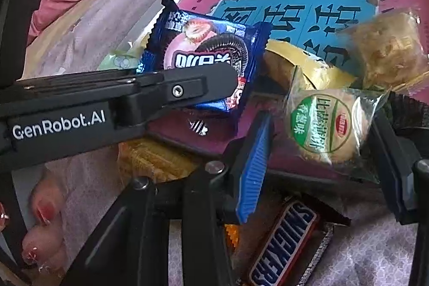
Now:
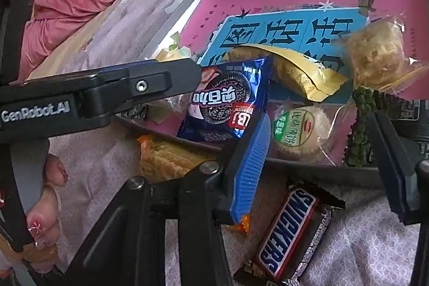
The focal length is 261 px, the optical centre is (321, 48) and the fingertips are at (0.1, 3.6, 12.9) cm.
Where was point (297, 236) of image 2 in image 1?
[294, 256]
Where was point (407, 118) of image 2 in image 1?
out of view
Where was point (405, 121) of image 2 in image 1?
[427, 129]
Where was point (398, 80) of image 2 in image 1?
[414, 79]
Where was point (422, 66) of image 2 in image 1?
out of view
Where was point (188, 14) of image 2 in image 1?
out of view
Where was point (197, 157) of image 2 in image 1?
[180, 159]
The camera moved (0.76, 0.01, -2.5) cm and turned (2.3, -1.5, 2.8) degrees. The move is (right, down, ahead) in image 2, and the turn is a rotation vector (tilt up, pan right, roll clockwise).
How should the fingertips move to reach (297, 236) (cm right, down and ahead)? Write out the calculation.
Same point in image 1: (294, 256)
Lens distortion: too large to triangulate
Depth by eye ≈ 11.5 cm
Right of the camera ≈ -1.3 cm
Down from the camera ≈ 10.2 cm
Offset = (right, down, depth) - fingertips = (-1.3, 10.2, 11.5) - (0.1, 3.6, 12.9) = (-1.4, 6.6, -1.4) cm
Between the fingers? no
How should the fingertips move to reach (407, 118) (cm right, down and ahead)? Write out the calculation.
Same point in image 1: out of view, so can't triangulate
Depth by eye ≈ 12.8 cm
Right of the camera ≈ 4.5 cm
Down from the camera ≈ 3.6 cm
Offset = (right, down, depth) - fingertips = (4.5, 3.6, 12.8) - (0.1, 3.6, 12.9) = (4.4, 0.0, -0.1) cm
Between the fingers? maybe
